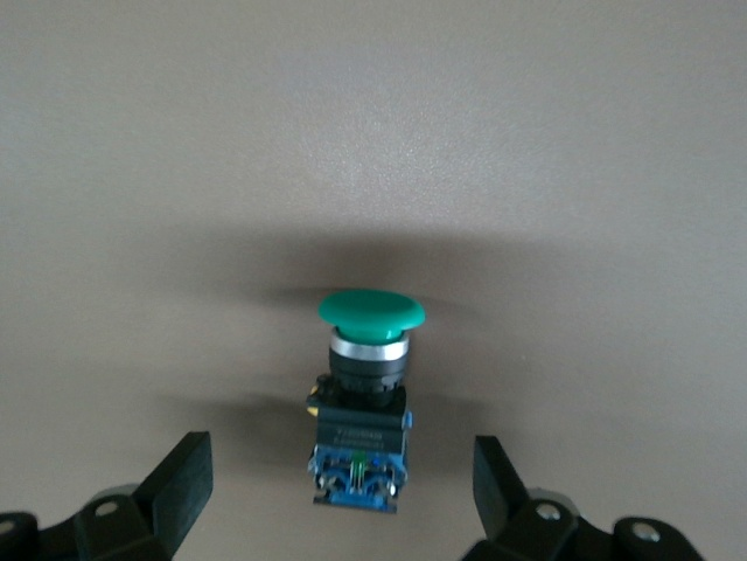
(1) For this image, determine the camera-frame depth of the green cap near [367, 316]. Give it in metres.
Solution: Close to 0.16 m.
